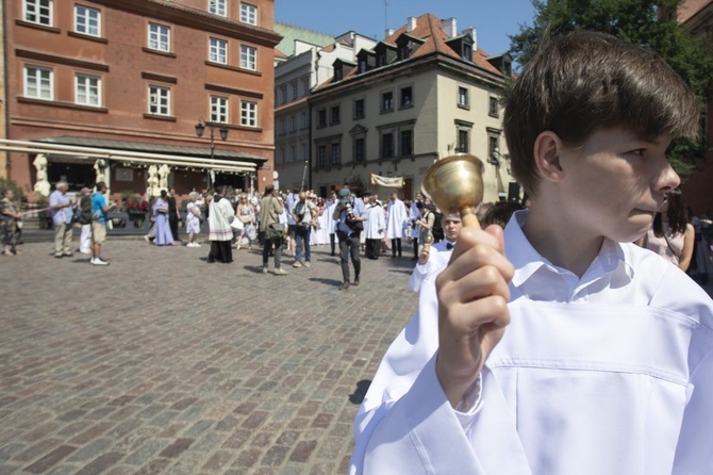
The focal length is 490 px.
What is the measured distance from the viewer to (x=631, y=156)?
1.07 metres

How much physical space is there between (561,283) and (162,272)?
37.6 feet

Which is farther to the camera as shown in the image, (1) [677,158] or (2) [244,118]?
(2) [244,118]

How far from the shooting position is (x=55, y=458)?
3.13m

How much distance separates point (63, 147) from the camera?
23859 mm

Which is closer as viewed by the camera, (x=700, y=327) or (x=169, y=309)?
(x=700, y=327)

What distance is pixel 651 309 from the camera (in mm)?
1128

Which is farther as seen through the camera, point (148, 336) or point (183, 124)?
point (183, 124)

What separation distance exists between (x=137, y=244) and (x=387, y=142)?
84.5 feet

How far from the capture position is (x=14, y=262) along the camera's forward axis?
12164 mm

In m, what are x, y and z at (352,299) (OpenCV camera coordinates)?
(-0.07, 1.10, 8.65)

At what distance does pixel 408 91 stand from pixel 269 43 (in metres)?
11.0

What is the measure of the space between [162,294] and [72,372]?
4.08 metres

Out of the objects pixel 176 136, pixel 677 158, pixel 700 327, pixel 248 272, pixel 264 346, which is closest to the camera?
pixel 700 327

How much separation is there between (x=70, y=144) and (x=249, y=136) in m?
10.7

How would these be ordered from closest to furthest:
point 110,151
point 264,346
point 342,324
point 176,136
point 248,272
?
point 264,346, point 342,324, point 248,272, point 110,151, point 176,136

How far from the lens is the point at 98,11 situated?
27328mm

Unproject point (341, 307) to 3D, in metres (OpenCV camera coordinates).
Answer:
(-0.25, 1.14, 8.00)

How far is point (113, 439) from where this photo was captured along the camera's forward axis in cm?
340

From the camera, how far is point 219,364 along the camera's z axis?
5004 millimetres

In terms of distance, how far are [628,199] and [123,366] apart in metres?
5.02

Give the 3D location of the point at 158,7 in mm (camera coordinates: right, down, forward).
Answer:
(-11685, -13502, 28891)

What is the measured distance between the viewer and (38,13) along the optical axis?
2561 centimetres
